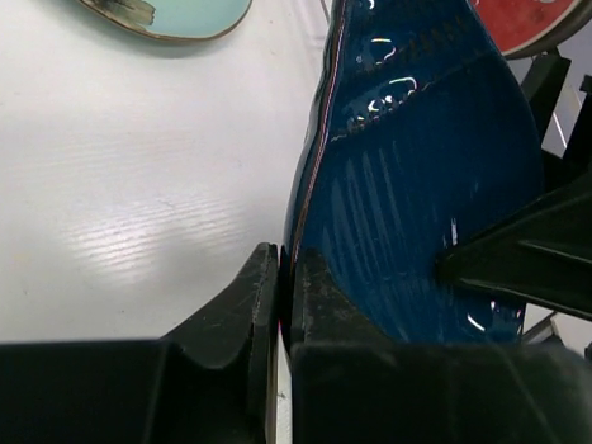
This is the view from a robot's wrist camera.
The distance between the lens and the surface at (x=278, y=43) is 458 mm.
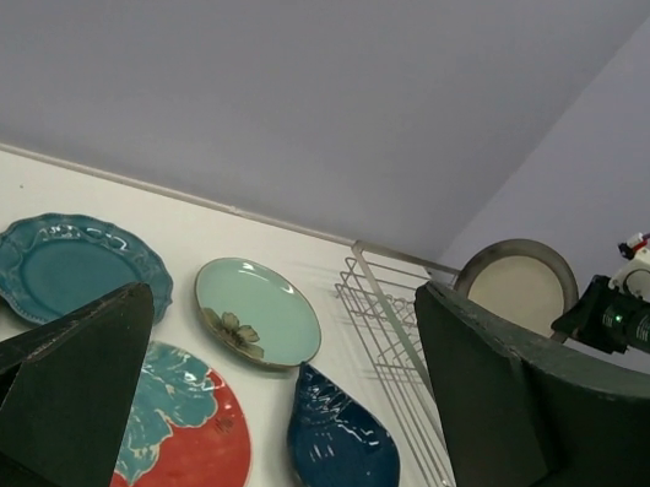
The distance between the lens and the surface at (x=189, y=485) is 431 mm.
